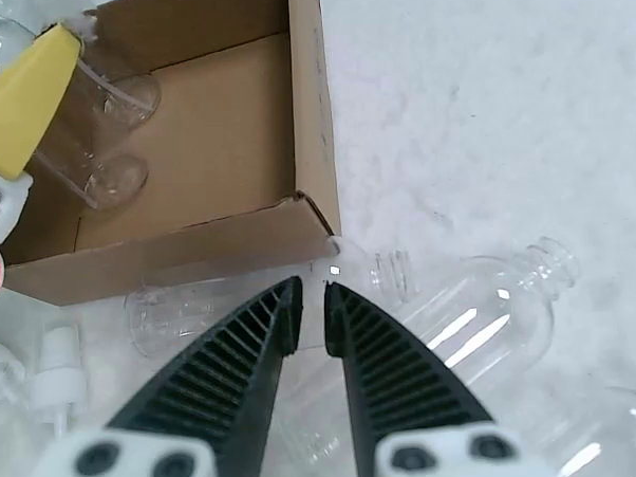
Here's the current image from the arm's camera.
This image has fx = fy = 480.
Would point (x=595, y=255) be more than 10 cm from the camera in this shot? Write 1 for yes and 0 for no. 1
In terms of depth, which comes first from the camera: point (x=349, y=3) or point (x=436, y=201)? point (x=436, y=201)
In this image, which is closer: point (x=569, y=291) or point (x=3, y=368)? point (x=569, y=291)
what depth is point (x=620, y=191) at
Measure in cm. around 19.1 cm
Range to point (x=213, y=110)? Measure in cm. around 29.7 cm
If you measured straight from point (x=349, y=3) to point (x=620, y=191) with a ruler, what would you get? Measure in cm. around 19.8 cm
